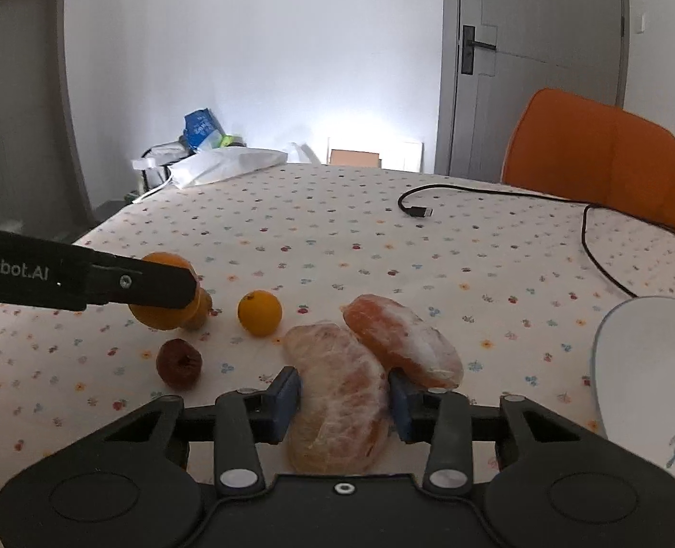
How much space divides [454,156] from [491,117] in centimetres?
25.6

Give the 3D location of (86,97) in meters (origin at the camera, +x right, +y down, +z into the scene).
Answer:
(-1.820, -1.305, 1.872)

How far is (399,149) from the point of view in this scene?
1581 millimetres

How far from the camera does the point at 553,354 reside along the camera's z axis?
0.177m

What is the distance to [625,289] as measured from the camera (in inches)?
8.68

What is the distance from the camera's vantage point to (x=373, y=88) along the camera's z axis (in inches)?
58.31

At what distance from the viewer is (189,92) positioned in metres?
1.714

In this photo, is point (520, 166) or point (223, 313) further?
point (520, 166)

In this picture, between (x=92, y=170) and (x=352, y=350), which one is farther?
(x=92, y=170)

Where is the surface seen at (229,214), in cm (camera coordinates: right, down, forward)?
(-10.9, -6.0, 34.8)

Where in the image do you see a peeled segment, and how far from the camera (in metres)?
[339,398], 0.120 metres

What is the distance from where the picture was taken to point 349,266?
26.0 cm

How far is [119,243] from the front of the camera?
0.305 meters

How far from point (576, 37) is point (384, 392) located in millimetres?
1749

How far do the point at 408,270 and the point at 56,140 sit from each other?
271.0cm

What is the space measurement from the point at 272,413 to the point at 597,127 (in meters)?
0.751

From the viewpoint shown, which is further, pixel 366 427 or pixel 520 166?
pixel 520 166

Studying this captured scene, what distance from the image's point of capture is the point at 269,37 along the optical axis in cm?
146.0
